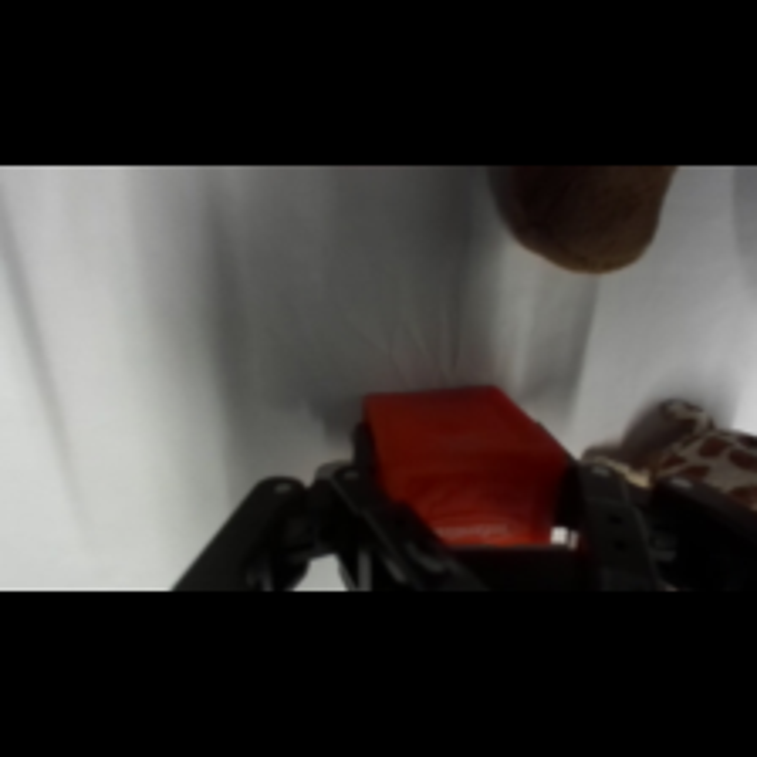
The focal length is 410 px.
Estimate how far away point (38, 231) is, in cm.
12.9
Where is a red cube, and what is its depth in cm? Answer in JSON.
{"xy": [457, 454], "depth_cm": 11.6}
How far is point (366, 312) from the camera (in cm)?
14.8
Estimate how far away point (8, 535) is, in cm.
16.4
